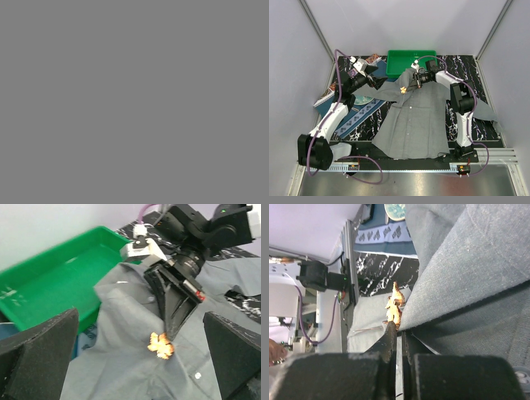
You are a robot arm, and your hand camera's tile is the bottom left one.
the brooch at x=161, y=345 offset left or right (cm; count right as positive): +3
